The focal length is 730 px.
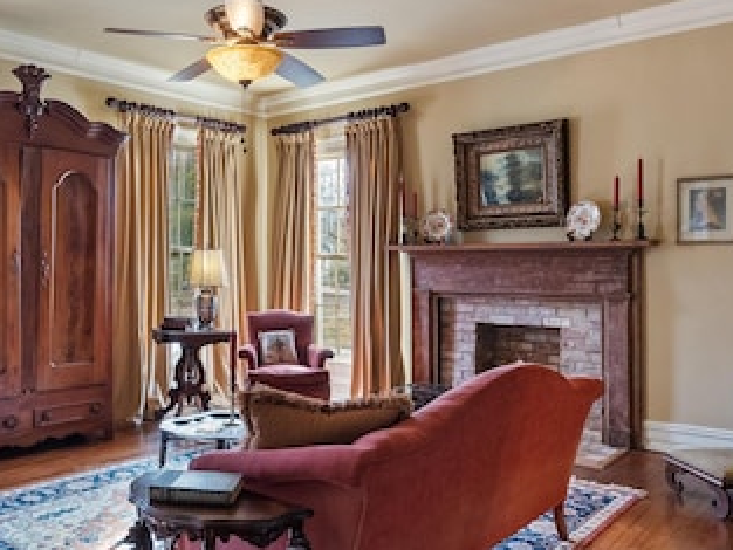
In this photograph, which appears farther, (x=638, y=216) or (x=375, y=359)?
(x=375, y=359)

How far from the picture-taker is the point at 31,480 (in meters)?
4.23

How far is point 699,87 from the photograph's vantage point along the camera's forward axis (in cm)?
512

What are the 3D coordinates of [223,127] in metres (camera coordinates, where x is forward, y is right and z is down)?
(6.76, -1.36, -1.40)

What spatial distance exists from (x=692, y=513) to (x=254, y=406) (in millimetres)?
2806

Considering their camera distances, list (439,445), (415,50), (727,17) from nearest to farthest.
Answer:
(439,445) < (727,17) < (415,50)

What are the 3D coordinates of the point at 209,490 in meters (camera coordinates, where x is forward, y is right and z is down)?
(2.07, -0.45, 0.60)

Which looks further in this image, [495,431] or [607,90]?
[607,90]

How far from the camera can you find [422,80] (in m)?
6.31

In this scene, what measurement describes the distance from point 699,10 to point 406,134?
237 cm

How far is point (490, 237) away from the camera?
606cm

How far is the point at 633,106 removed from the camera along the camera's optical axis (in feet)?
17.6

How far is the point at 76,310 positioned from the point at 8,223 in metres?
0.81

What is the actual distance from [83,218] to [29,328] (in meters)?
0.87

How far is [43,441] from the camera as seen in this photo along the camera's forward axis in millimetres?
4932

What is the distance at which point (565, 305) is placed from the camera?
5.65m

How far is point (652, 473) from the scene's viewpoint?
4.79 metres

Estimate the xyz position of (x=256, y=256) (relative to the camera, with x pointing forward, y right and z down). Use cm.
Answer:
(729, -112, -19)

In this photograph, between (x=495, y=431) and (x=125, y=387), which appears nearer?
(x=495, y=431)

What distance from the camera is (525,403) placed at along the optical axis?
291cm

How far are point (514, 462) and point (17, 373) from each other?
335cm

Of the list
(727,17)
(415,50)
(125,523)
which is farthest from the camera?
(415,50)

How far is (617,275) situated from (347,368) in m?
2.55
